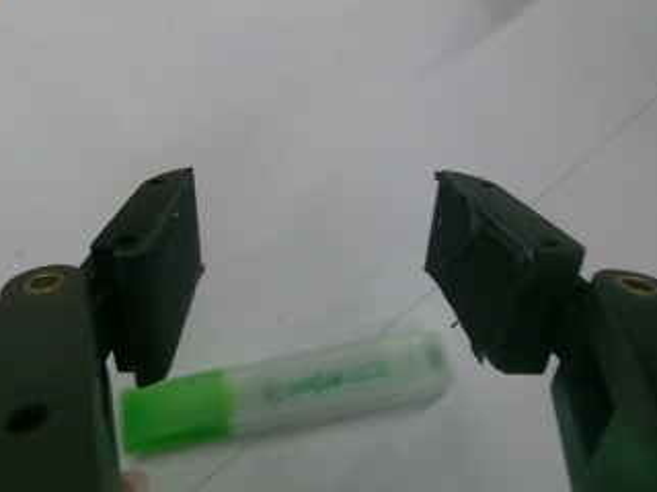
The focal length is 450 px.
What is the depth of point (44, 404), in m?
0.06
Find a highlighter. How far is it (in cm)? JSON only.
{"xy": [382, 372], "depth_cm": 17.2}
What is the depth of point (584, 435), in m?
0.07
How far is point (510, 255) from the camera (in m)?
0.08
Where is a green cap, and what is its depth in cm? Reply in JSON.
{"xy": [177, 413], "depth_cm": 16.0}
